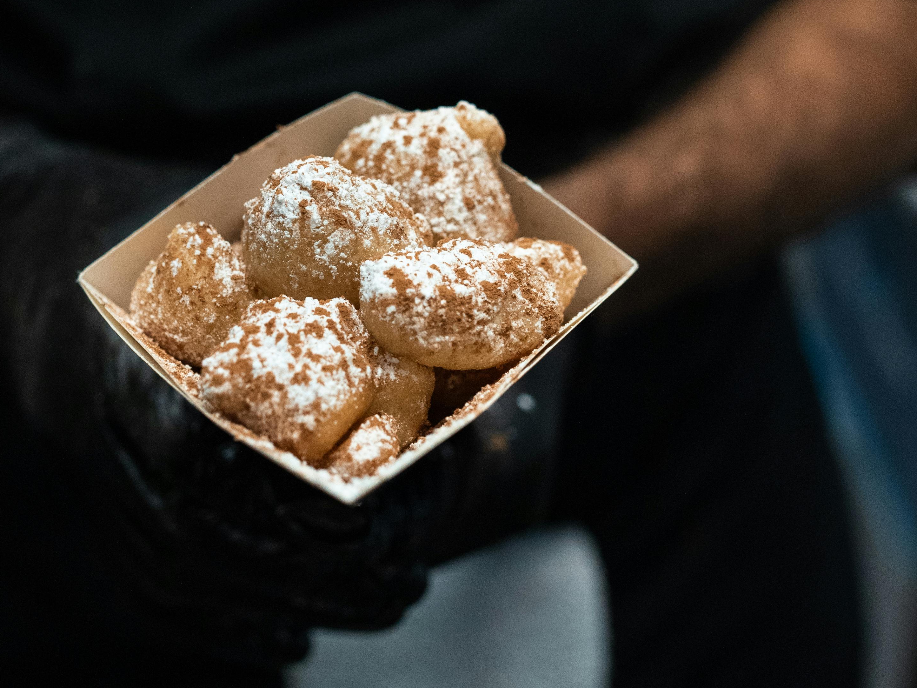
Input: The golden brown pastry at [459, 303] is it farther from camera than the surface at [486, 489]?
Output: no
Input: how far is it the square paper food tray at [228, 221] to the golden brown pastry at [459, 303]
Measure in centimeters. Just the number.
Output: 8.5
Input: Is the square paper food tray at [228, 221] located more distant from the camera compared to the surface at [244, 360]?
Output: yes
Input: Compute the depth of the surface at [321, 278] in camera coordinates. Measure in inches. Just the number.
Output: 11.9
